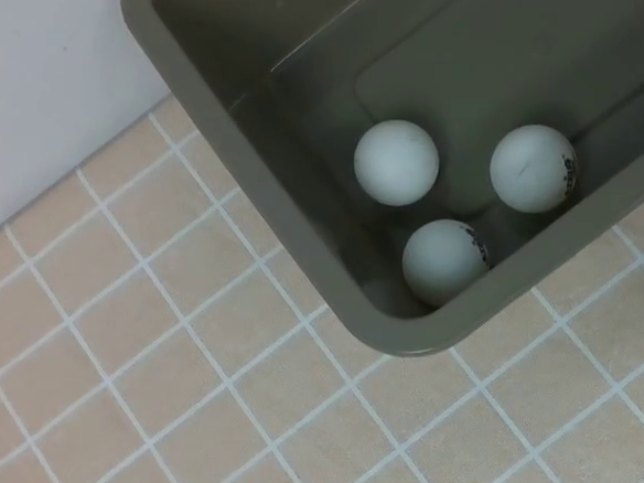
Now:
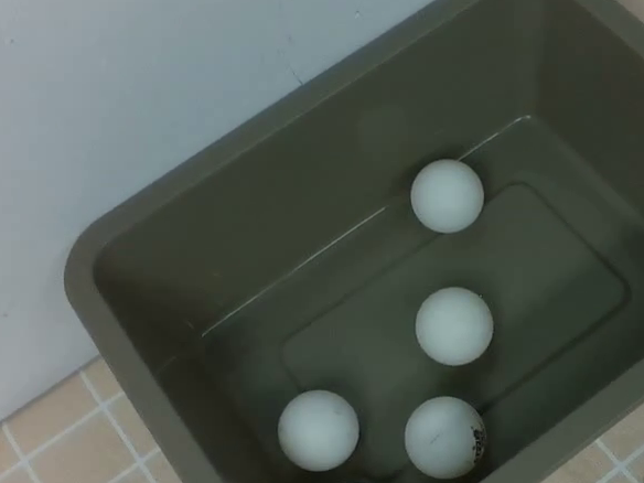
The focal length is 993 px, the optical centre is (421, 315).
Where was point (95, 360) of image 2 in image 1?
[165, 99]
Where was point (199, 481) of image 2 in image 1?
[281, 220]
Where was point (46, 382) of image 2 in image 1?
[116, 124]
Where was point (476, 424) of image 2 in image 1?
[568, 152]
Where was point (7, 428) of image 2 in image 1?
[81, 174]
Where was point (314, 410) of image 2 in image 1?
[391, 143]
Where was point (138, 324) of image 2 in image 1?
[203, 54]
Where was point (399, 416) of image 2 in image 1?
[484, 147]
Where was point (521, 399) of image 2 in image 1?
[614, 126]
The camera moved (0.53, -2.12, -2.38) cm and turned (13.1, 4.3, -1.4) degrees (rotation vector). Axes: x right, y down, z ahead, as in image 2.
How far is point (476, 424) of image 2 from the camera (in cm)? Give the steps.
Same point in image 1: (568, 152)
Lens distortion: small
Without the rotation = (568, 152) rotated by (-13.1, -4.3, 1.4) degrees = (492, 384)
Shift in y = 384 - 424 = -40 px
Pixels from centre = 384 - 315 = 69 px
Depth = (focal length * move down - pixels from centre * move ahead) / shift = (993 * (-2.12) - 69 * (-2.38)) / (-40) = (-2105.16 - (-164.22)) / (-40) = -1940.94 / (-40) = 48.5 cm
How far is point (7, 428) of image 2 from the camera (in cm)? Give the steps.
Same point in image 1: (81, 174)
Lens distortion: small
Without the rotation = (81, 174) rotated by (-13.1, -4.3, 1.4) degrees = (-1, 392)
Shift in y = 392 - 428 = -36 px
Pixels from centre = 392 - 315 = 77 px
Depth = (focal length * move down - pixels from centre * move ahead) / shift = (993 * (-2.12) - 77 * (-2.38)) / (-36) = (-2105.16 - (-183.26)) / (-36) = -1921.9 / (-36) = 53.4 cm
